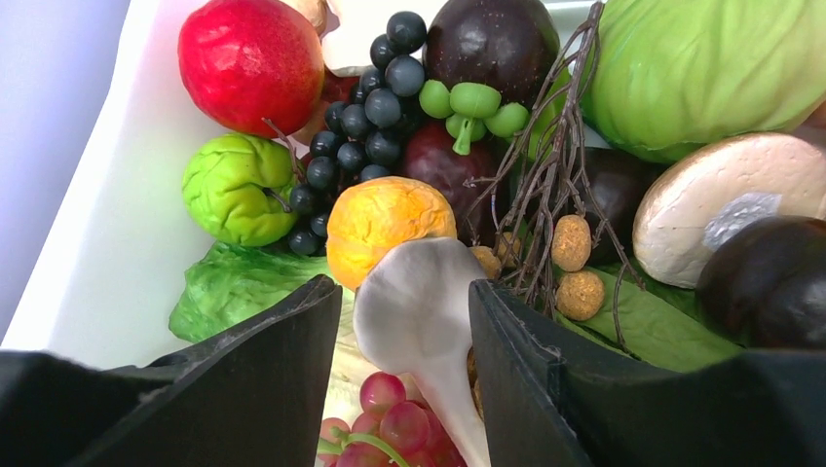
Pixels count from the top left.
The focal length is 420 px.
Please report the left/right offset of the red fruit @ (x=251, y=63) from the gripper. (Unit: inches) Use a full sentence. In the left-right direction, the red fruit @ (x=251, y=63) is displaced from the claw by 3 inches to the left.
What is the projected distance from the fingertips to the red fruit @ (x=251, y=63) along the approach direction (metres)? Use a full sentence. The forward offset of the red fruit @ (x=251, y=63) from the gripper's fingertips along the gripper's axis is 0.11 metres.
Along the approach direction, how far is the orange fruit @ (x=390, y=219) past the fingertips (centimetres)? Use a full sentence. Counting only the direction the gripper points, the orange fruit @ (x=390, y=219) is ahead of the jaw tips by 3 centimetres.
